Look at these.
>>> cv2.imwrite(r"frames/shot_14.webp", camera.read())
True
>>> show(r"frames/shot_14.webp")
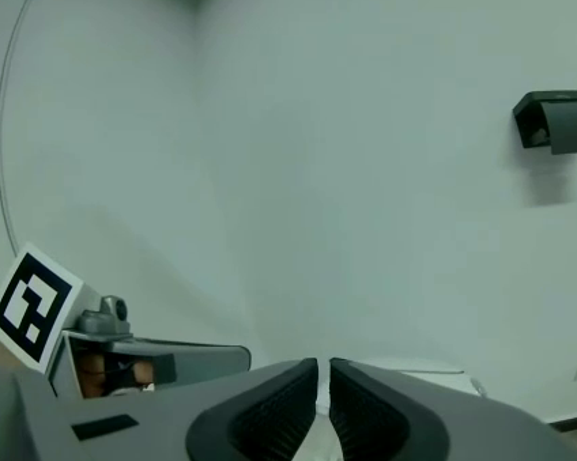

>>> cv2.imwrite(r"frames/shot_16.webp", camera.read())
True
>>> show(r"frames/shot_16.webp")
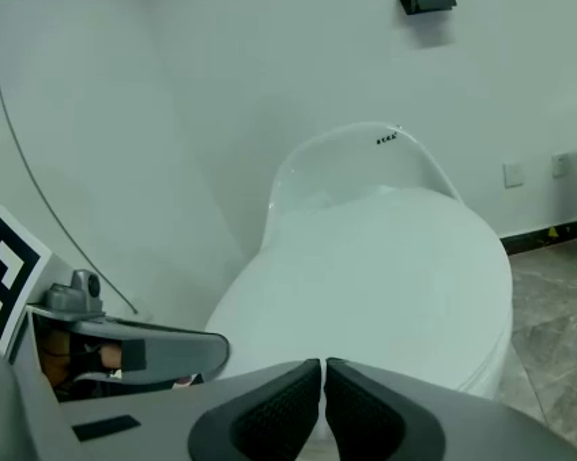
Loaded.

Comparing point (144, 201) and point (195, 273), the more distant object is point (195, 273).
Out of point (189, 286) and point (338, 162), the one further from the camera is point (189, 286).
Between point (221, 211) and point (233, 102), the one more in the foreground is point (233, 102).
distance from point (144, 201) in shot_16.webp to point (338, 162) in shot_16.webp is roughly 71.7 centimetres
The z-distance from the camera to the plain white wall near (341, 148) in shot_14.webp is 54.0 centimetres.
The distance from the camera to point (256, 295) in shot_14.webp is 83.4 centimetres.
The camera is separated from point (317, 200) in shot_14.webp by 60.4 centimetres.
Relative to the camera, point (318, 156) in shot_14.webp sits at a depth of 58.3 centimetres.
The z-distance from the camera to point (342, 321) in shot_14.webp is 60.8 centimetres.
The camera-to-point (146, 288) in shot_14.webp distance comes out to 62.4 centimetres.
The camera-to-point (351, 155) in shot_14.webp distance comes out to 52.4 centimetres.
